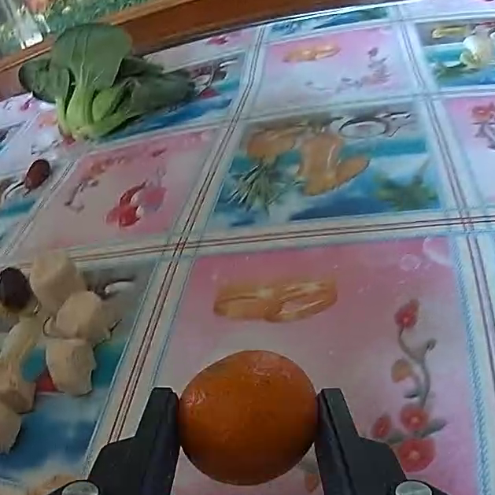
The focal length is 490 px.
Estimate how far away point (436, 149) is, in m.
0.26
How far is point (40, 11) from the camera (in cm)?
119.0
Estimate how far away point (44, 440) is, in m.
0.19
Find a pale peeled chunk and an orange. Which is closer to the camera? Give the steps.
Pale peeled chunk: pixel (70, 360), depth: about 19.4 cm
Orange: pixel (249, 409), depth: about 10.0 cm
Depths: 10.0 < 19.4
Closer to the camera: orange
